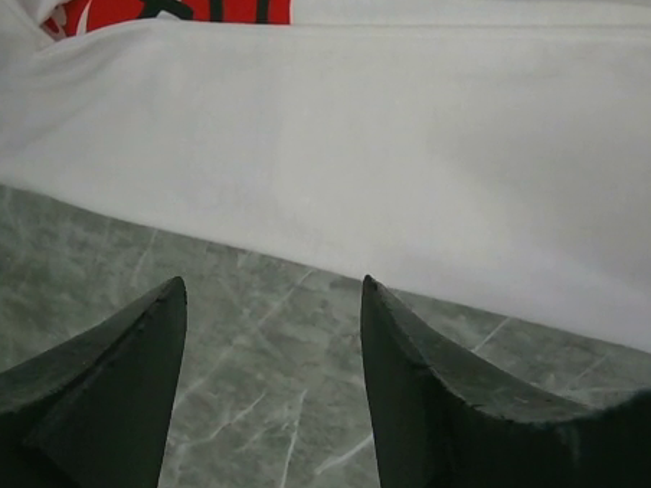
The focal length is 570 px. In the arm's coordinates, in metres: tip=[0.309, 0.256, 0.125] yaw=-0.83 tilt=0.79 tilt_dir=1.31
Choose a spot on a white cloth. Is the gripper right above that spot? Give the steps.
White cloth: pixel (514, 143)
Spot straight below the gripper: (404, 213)
Offset right in the picture: about 0.042 m
Offset up in the picture: about 0.032 m
Picture right, in the arm's axes = (cos(yaw), sin(yaw)) = (cos(-0.83), sin(-0.83)) = (0.675, -0.738)
Picture up, in the arm's axes = (-sin(yaw), cos(yaw)) = (0.738, 0.675)
Move = offset right * picture right + offset up * picture up = 0.042 * (0.675, -0.738) + 0.032 * (0.738, 0.675) = (0.052, -0.009) m
Target = tip + move = (0.309, 0.256) + (0.052, -0.009) = (0.361, 0.247) m
Length of the move = sqrt(0.052^2 + (-0.009)^2) = 0.053 m
Lined up (within 0.02 m)? 0.053 >= 0.02, so no
